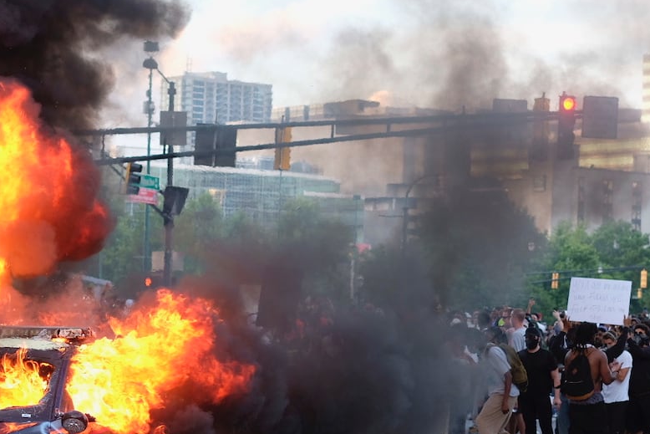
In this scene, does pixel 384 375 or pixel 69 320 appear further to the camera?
pixel 384 375

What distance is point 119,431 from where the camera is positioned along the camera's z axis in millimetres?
9497

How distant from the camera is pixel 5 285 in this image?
12191 mm

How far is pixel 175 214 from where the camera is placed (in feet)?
95.0

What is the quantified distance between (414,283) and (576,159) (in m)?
5.57

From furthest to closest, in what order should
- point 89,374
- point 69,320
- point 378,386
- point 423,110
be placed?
point 423,110 > point 378,386 > point 69,320 > point 89,374

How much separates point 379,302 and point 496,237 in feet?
9.52

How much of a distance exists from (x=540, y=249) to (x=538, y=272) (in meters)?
27.4

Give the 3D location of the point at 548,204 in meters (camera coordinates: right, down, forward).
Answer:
(3.08, -0.17, 19.53)

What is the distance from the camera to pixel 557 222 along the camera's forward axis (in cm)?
2032

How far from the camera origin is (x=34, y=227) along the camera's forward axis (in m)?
12.4

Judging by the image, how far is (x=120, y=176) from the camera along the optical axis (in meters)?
19.3

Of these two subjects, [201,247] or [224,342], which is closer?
[224,342]

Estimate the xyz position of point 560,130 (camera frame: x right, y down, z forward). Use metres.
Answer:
(3.23, -1.19, 19.51)

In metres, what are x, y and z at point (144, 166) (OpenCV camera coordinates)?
(-4.27, -1.18, 33.91)

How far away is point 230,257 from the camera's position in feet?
46.2

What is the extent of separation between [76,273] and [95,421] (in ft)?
18.6

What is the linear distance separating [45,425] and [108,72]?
20.5 feet

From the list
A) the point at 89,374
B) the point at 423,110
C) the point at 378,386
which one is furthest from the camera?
the point at 423,110

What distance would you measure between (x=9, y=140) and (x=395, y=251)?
5.03 m

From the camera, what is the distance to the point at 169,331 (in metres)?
10.4

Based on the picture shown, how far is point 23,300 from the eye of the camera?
12440 millimetres
